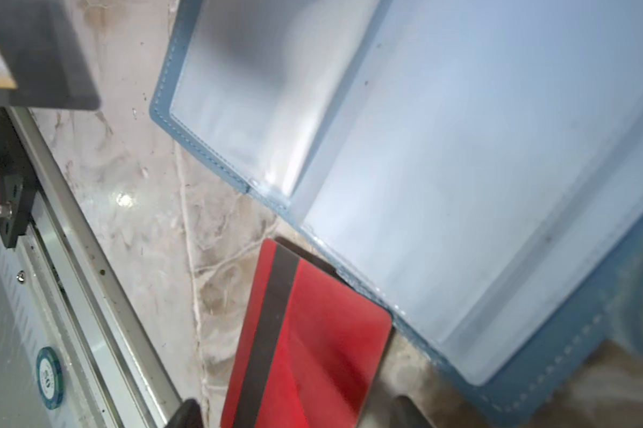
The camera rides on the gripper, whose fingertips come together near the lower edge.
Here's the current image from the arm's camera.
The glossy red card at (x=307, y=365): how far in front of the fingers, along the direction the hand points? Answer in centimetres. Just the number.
2.7
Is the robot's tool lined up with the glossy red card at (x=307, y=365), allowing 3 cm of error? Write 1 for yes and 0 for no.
1
